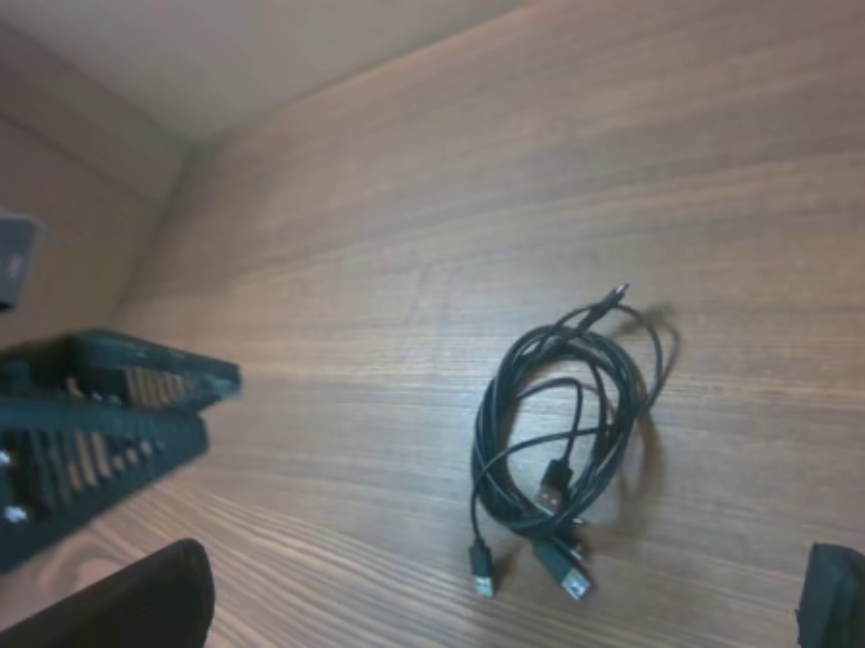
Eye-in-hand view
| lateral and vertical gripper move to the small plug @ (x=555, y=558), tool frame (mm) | right by 20; down by 182 |
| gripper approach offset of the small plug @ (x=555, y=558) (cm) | 19.7 |
